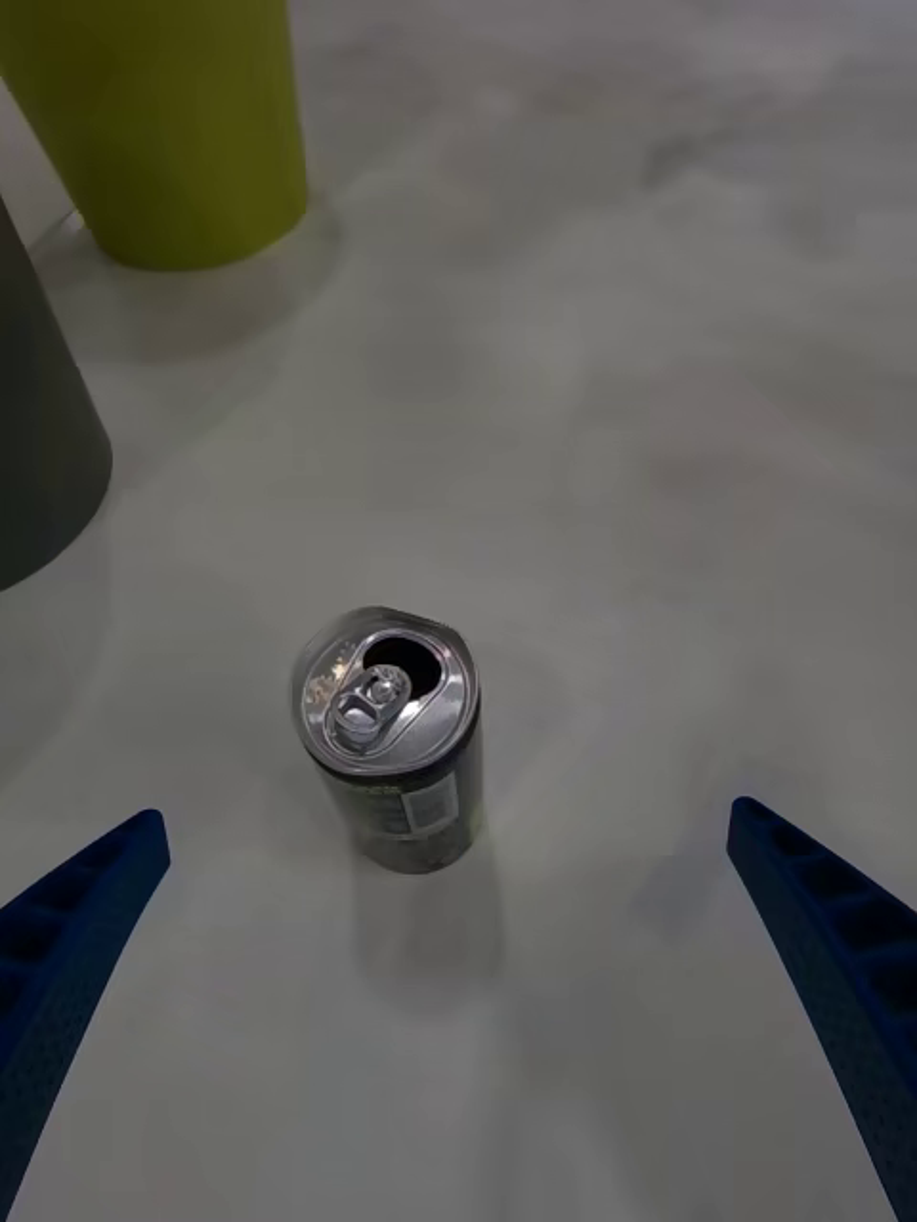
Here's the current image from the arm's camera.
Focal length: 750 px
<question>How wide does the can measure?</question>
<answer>about 0.050 m</answer>
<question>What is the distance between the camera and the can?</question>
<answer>about 0.202 m</answer>
